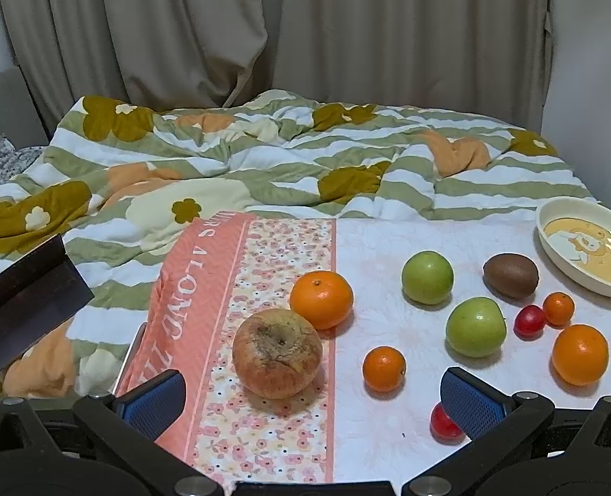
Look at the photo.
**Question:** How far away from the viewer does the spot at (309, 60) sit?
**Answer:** 141.9 centimetres.

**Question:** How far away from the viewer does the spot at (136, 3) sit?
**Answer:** 115.1 centimetres.

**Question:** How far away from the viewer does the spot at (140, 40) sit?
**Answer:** 124.0 centimetres.

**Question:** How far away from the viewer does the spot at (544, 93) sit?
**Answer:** 129.1 centimetres.

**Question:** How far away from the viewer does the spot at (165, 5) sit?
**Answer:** 116.8 centimetres.

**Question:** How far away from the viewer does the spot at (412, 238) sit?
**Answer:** 47.9 centimetres.

